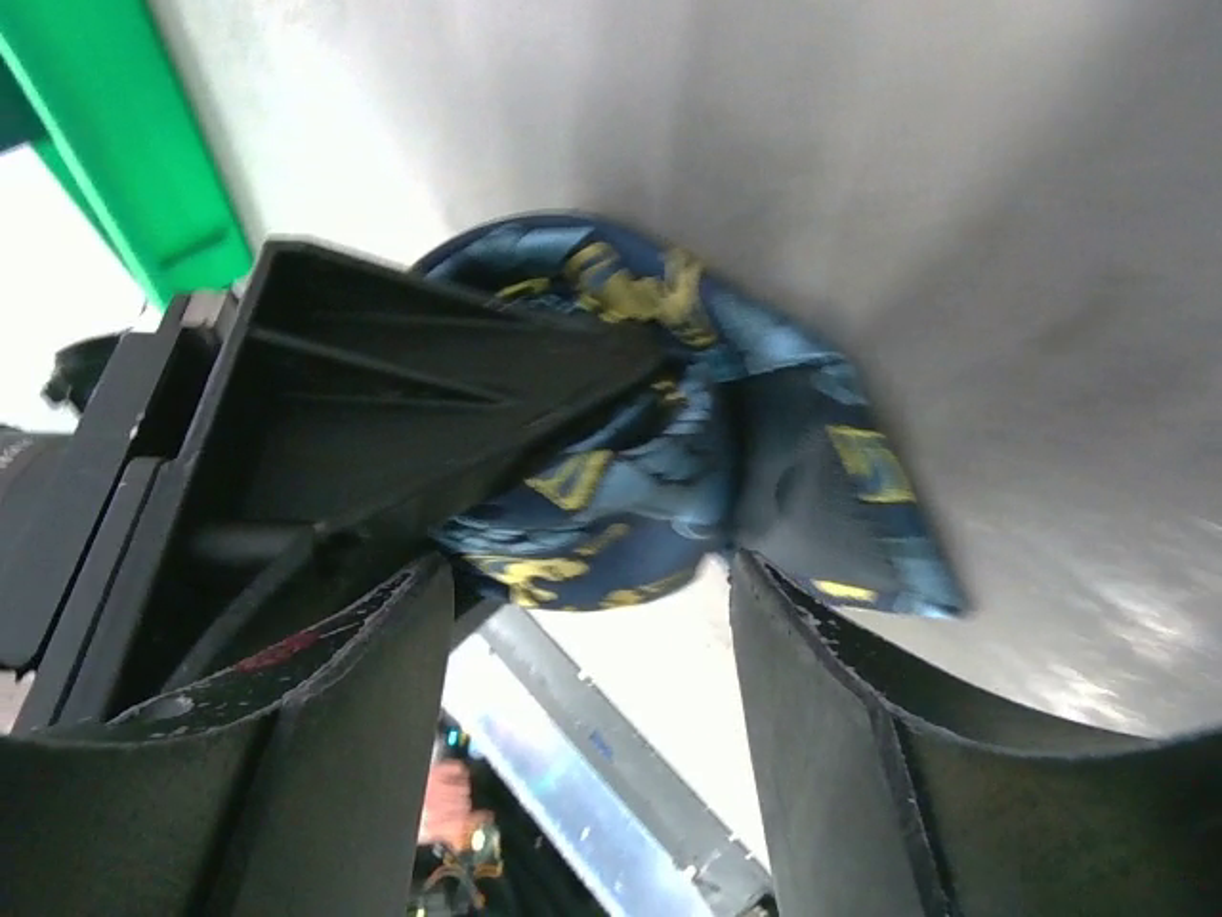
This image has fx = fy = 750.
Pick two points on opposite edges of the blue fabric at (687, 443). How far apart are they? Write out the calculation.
Actual span ~ 6.9 cm
Edges: (686, 581), (690, 256)
Apparent span = sqrt((690 - 686)**2 + (581 - 256)**2) = 325 px
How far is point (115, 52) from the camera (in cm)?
32.9
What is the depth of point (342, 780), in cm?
8.4
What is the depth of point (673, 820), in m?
0.381
